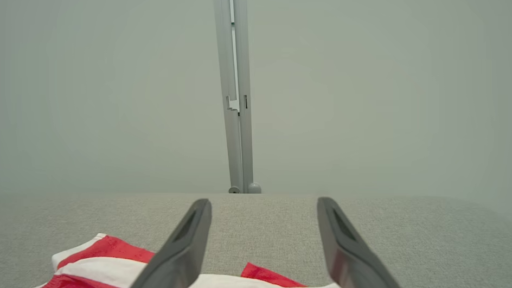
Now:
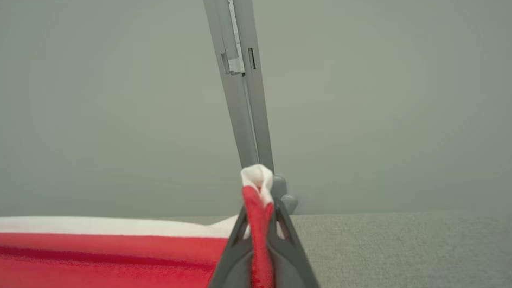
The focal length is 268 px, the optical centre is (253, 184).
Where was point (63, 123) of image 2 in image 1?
[96, 131]
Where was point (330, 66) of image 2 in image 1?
[294, 110]
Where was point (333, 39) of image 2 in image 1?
[297, 94]
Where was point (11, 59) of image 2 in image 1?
[68, 79]
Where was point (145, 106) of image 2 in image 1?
[165, 124]
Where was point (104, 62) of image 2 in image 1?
[142, 91]
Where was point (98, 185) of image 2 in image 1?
[112, 183]
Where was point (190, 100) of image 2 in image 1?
[199, 123]
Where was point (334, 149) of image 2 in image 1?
[296, 166]
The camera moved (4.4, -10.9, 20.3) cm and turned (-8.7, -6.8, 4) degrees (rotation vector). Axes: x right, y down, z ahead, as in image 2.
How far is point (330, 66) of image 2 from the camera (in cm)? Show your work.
Same point in image 1: (294, 110)
Lens distortion: small
With the camera's turn undone = (294, 110) rotated by (8.7, 6.8, -4) degrees = (323, 57)
Shift in y = 57 − 66 = -9 px, too small to triangulate
Depth by eye ≈ 44.7 cm
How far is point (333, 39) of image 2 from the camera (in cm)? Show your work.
Same point in image 1: (297, 94)
Lens distortion: small
With the camera's turn undone = (297, 94) rotated by (8.7, 6.8, -4) degrees = (326, 38)
Shift in x = 326 − 333 = -7 px, too small to triangulate
Depth by eye ≈ 42.5 cm
